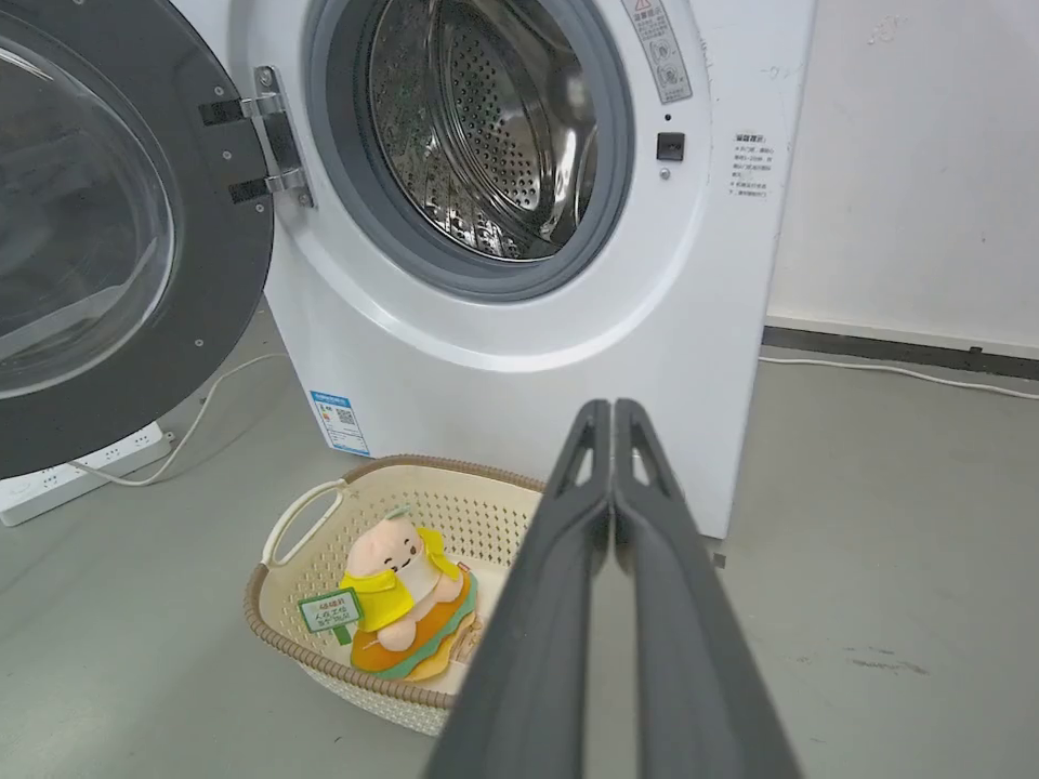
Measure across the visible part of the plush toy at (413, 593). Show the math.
Physical size ~ 12.5 cm
Opposite edges: (358, 601), (476, 585)
Apparent size = sqrt((476 - 358)**2 + (601 - 585)**2) = 119 px
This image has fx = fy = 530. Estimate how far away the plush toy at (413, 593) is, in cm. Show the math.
Distance = focal length * physical size / apparent size = 530 * 12.5 / 119 = 55.7 cm
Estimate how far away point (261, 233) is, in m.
0.56
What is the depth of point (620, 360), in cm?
55.4
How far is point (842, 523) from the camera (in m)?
0.72
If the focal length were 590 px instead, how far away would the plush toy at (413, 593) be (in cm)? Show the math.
Distance = focal length * physical size / apparent size = 590 * 12.5 / 119 = 62.0 cm
